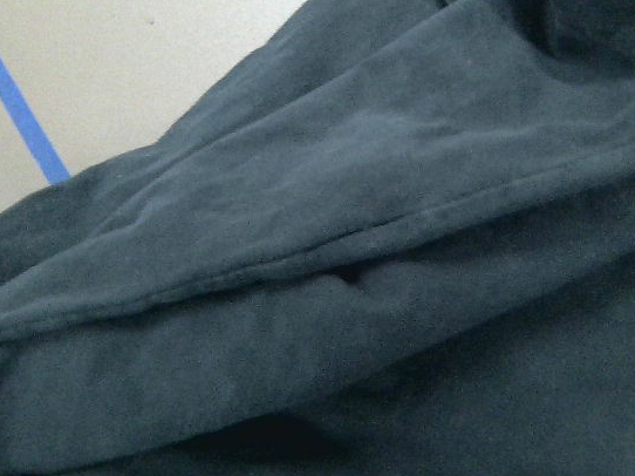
distance camera the point at x=198, y=107
Reply in plain English.
About 8 inches.
am i right that the point at x=343, y=94 is further from camera than the point at x=585, y=259
Yes
Work out how far the point at x=216, y=73 is from the point at x=471, y=246. Reply in plain English.
I'd say 6 inches.
quick q: the point at x=216, y=73 farther from cam than the point at x=471, y=246?
Yes
I'm wondering how far the point at x=585, y=259 is from the point at x=198, y=107. Reply in plain English.
approx 6 inches
Can you estimate how far the point at x=343, y=94 is from the point at x=620, y=185? Reply in plain English.
The distance is about 4 inches.
